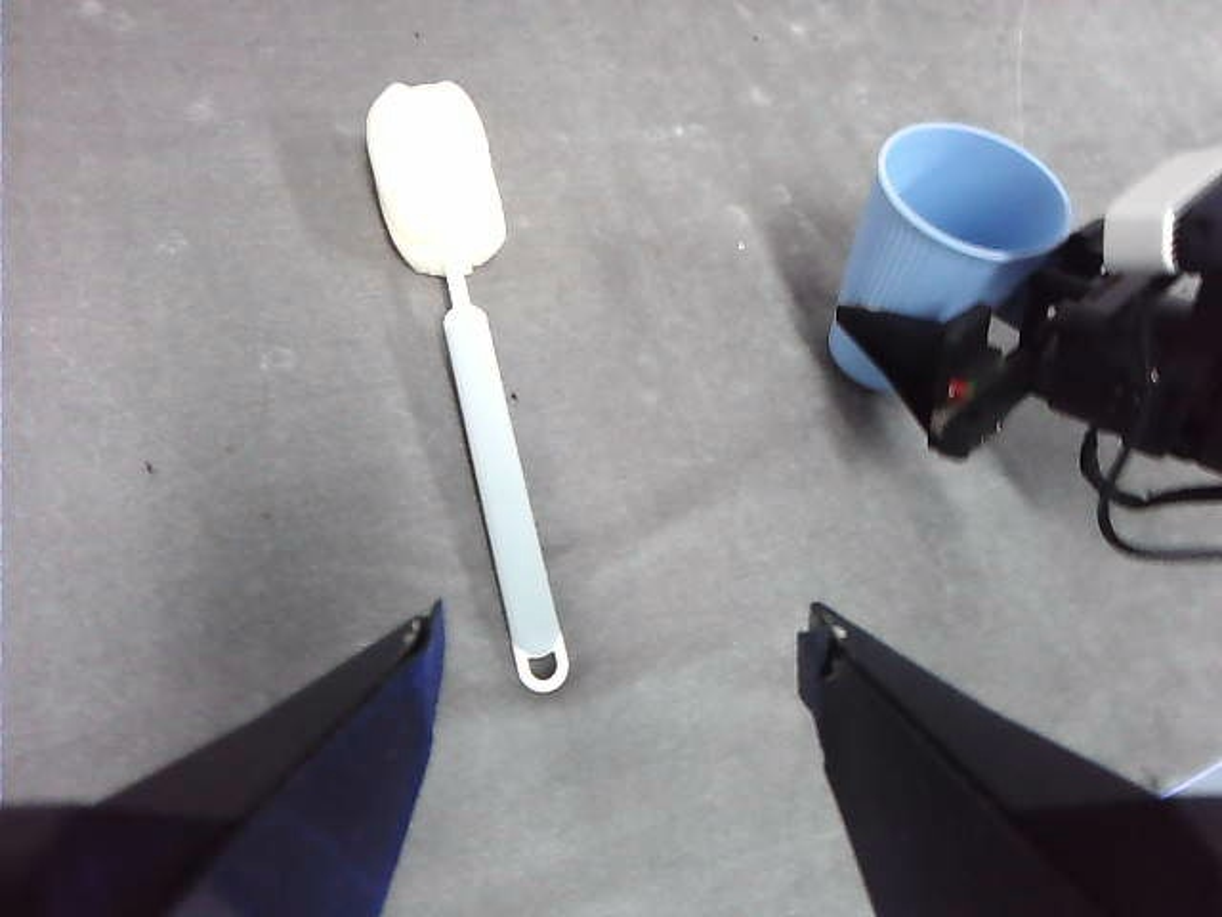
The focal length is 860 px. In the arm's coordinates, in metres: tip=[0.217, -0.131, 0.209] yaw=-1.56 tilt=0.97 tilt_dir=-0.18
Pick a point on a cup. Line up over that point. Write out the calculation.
Cup: at (965, 211)
Going straight down, the gripper lands at: (468, 856)
Error right in the picture ≈ 0.197 m
Error up in the picture ≈ 0.276 m
Picture right, in the arm's axes = (cos(yaw), sin(yaw)) = (cos(-1.56), sin(-1.56)) = (0.011, -1.000)
Picture up, in the arm's axes = (-sin(yaw), cos(yaw)) = (1.000, 0.011)
Move = error right × picture right + error up × picture up = 0.197 × (0.011, -1.000) + 0.276 × (1.000, 0.011) = (0.278, -0.194) m
Goal = tip + move = (0.217, -0.131) + (0.278, -0.194) = (0.495, -0.325) m
Distance to move = √(0.278² + (-0.194)²) = 0.339 m
Lined up to begin with (within 0.02 m)? 0.339 ≥ 0.02, so no
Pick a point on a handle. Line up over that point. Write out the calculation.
Handle: at (541, 658)
Going straight down, the gripper lands at: (468, 856)
Error right in the picture ≈ 0.020 m
Error up in the picture ≈ 0.070 m
Picture right, in the arm's axes = (cos(yaw), sin(yaw)) = (cos(-1.56), sin(-1.56)) = (0.011, -1.000)
Picture up, in the arm's axes = (-sin(yaw), cos(yaw)) = (1.000, 0.011)
Move = error right × picture right + error up × picture up = 0.020 × (0.011, -1.000) + 0.070 × (1.000, 0.011) = (0.070, -0.019) m
Goal = tip + move = (0.217, -0.131) + (0.070, -0.019) = (0.287, -0.150) m
Distance to move = √(0.070² + (-0.019)²) = 0.073 m
Lined up to begin with (within 0.02 m)? 0.073 ≥ 0.02, so no
